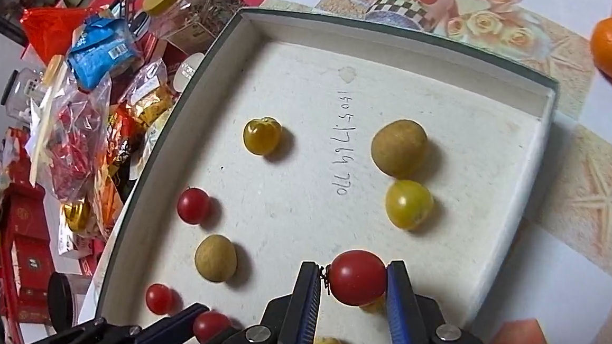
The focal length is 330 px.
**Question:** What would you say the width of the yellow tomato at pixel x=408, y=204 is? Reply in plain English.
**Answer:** roughly 2.2 cm

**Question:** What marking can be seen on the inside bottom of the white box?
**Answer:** There is a row of handwritten digits in dark ink.

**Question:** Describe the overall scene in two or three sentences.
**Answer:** A black gripper holds a red tomato above a shallow white box with a dark rim. Small red and yellowish tomatoes and brown, kiwi-like fruits are scattered inside the box. To the left is a clutter of colorful packages, and to the right is a surface with a floral and starfish design.

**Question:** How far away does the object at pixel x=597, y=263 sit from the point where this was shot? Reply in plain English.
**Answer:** 12.6 cm from the camera.

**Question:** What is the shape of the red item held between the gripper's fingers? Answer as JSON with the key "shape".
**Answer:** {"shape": "round"}

